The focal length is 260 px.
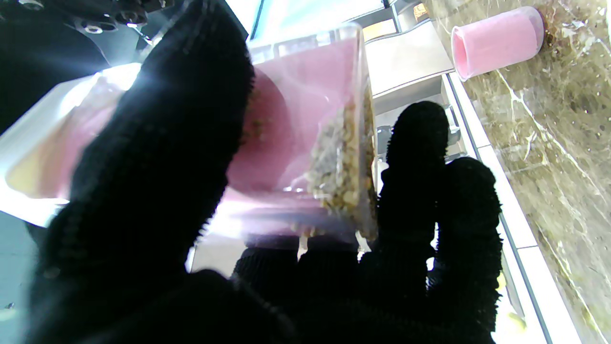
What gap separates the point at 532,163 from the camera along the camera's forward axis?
374 mm

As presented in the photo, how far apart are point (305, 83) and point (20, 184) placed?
0.456 ft

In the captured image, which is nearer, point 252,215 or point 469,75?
point 252,215

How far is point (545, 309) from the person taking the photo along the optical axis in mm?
444

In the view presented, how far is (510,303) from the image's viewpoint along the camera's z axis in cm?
48.0

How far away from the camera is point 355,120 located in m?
0.08

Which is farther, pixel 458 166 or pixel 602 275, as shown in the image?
pixel 602 275

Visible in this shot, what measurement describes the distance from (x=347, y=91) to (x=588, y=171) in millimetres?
330

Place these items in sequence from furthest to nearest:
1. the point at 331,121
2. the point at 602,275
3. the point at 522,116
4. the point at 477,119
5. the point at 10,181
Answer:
the point at 477,119
the point at 522,116
the point at 602,275
the point at 10,181
the point at 331,121

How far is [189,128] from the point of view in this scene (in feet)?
0.21

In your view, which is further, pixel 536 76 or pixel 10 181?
pixel 536 76

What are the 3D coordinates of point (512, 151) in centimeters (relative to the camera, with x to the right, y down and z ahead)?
(34.0, -4.1, 43.3)

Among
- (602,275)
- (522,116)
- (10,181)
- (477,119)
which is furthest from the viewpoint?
(477,119)

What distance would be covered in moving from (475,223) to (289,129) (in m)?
0.07

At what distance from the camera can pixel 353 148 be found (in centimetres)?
7.8

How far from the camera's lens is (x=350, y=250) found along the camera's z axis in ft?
0.33

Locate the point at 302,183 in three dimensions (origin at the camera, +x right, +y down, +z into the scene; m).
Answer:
(-0.002, 0.002, 0.078)

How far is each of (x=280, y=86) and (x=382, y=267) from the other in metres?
0.08

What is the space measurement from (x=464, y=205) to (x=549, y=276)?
51.8cm

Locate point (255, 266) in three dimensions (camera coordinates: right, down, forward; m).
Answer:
(-0.022, 0.037, 0.106)

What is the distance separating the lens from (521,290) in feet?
1.57

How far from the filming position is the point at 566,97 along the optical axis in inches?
10.40

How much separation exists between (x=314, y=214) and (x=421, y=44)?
39.54 inches
